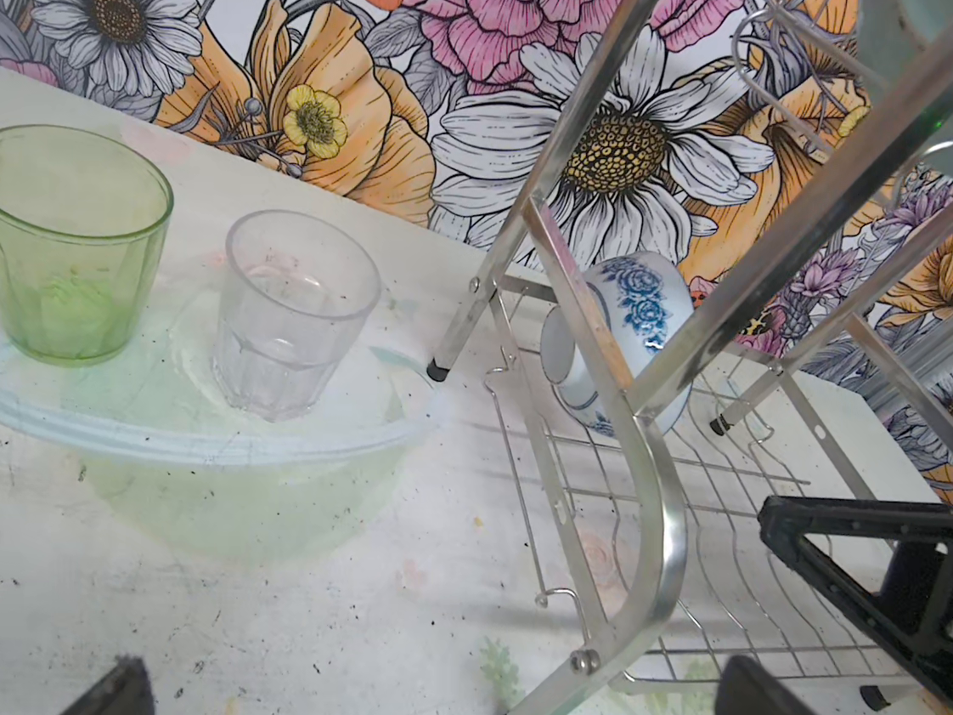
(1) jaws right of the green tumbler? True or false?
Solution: True.
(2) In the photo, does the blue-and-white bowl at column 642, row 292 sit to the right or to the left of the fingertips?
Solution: Right.
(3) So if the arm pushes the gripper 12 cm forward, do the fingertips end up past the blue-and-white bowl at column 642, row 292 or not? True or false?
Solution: False.
